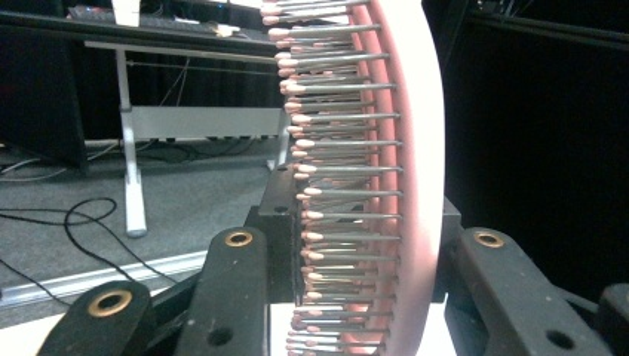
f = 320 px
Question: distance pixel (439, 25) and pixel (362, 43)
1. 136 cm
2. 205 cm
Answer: 1

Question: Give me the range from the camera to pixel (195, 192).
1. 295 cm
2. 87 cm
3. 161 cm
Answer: 3

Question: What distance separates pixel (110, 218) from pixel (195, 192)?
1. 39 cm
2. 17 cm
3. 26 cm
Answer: 1

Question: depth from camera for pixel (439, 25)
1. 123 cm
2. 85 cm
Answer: 1

